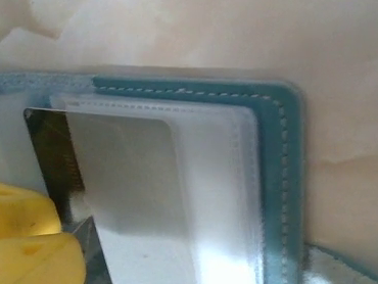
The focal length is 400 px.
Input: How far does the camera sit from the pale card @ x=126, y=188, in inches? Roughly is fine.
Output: 4 in
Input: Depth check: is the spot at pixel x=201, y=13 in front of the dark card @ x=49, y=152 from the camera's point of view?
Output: yes
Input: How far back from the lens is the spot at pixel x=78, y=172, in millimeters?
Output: 120 mm
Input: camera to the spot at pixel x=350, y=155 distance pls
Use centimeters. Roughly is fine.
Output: 8 cm
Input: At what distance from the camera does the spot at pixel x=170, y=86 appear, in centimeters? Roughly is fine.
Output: 10 cm
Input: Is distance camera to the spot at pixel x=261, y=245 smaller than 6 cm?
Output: no
